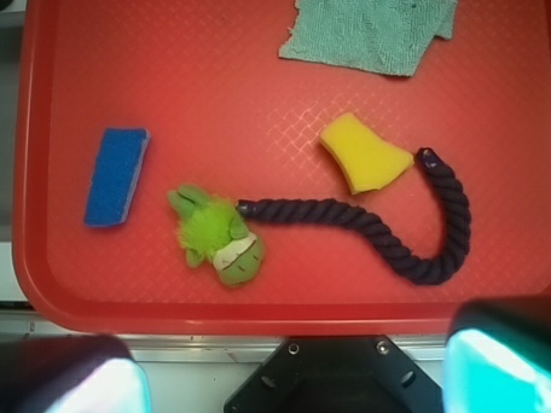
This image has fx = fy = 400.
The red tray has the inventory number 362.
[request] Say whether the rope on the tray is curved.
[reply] Yes, the dark rope bends in a curve.
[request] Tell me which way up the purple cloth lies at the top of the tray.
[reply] The cloth is green, not purple.
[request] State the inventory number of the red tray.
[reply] It is 362.
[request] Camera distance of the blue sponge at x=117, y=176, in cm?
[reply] 28
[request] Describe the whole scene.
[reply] A red tray holds a blue sponge, a yellow sponge, a green plush toy and a dark twisted rope, with a green cloth at the top edge. Parts of a dark gripper with bright glowing tips show along the bottom of the view.
